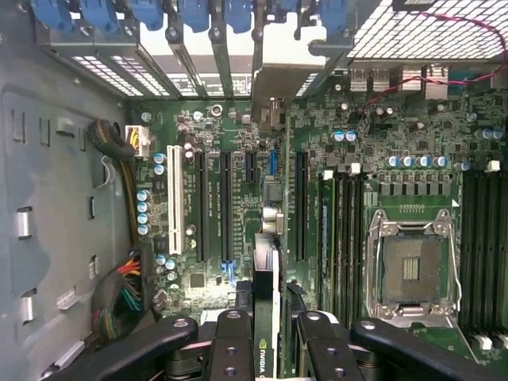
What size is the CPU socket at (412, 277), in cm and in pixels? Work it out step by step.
Actual size ≈ 8.6 cm
Endpoints: (412, 221), (413, 323)
Size in pixels = √((413 − 412)² + (323 − 221)²) = 102 px
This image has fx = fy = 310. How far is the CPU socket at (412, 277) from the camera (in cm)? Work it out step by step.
Distance = focal length × actual size / size in pixels = 310 × 8.6 / 102 = 26.1 cm
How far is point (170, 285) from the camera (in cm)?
26.2
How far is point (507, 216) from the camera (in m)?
0.265
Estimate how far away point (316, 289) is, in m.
0.264
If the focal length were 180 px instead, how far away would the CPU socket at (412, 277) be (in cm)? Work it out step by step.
Distance = focal length × actual size / size in pixels = 180 × 8.6 / 102 = 15.2 cm
